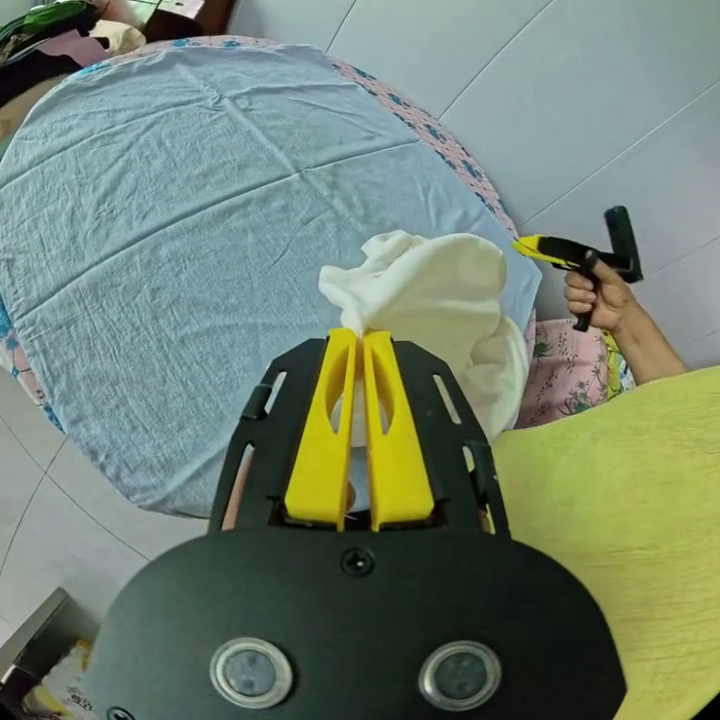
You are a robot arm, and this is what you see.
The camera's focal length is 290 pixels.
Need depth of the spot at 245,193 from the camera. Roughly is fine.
approximately 0.54 m
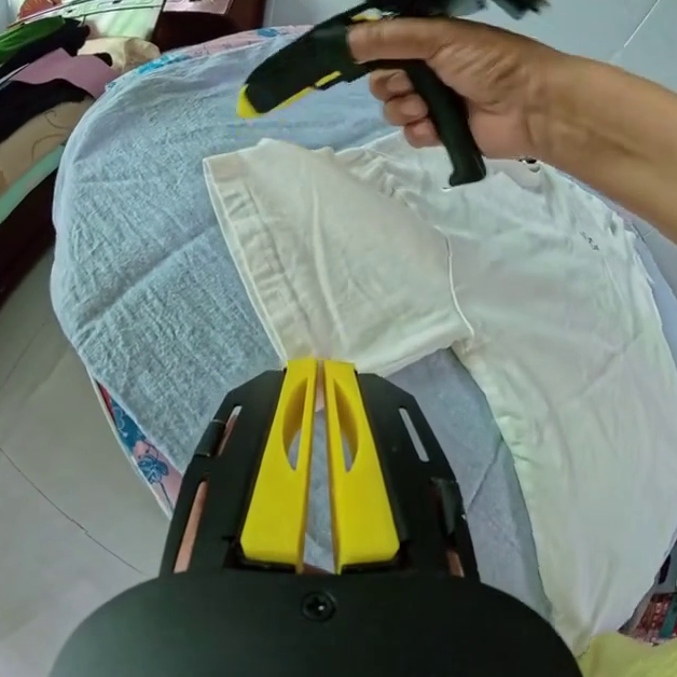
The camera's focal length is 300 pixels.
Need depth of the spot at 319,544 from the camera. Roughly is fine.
approximately 0.18 m
